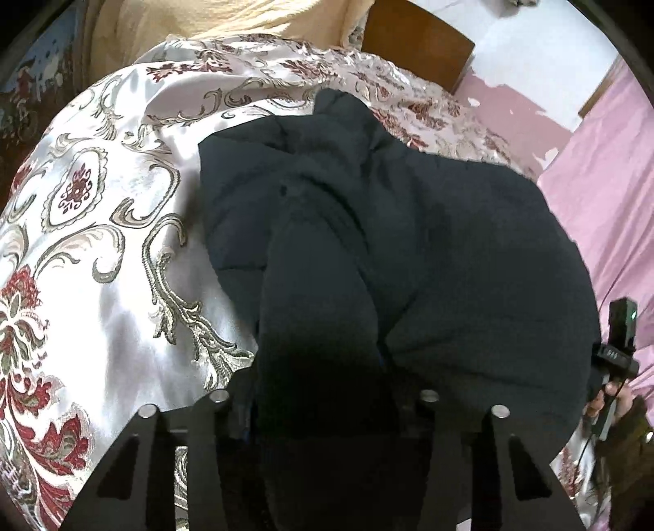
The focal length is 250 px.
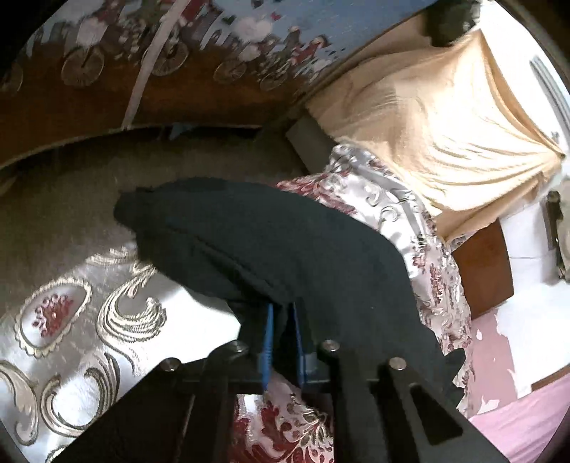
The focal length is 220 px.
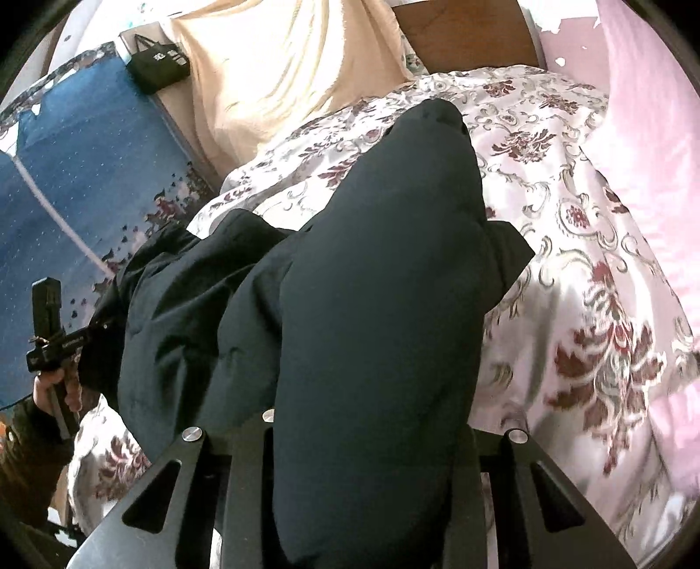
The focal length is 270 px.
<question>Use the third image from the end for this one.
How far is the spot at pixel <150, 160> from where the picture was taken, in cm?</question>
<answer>14.1 centimeters</answer>
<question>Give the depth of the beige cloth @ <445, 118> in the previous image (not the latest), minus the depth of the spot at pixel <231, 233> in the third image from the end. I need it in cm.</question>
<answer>61.4 centimeters</answer>
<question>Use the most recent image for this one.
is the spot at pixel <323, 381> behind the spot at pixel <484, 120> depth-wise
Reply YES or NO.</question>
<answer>NO</answer>
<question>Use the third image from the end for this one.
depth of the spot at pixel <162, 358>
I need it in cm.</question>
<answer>10.4 centimeters</answer>
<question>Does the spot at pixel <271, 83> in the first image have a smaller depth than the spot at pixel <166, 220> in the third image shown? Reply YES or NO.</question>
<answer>YES</answer>
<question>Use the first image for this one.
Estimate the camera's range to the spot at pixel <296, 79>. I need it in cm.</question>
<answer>33.8 centimeters</answer>
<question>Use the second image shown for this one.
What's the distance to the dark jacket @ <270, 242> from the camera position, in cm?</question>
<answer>13.0 centimeters</answer>
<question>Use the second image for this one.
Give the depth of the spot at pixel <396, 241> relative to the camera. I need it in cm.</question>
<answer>28.4 centimeters</answer>
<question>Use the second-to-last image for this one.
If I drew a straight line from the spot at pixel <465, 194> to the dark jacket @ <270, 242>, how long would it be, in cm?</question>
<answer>121.4 centimeters</answer>
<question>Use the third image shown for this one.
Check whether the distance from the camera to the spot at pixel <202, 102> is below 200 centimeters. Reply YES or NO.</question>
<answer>YES</answer>
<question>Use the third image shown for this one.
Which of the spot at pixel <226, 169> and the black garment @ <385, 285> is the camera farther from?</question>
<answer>the spot at pixel <226, 169></answer>
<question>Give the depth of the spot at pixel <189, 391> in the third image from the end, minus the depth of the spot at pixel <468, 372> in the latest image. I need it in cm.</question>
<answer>4.1 centimeters</answer>
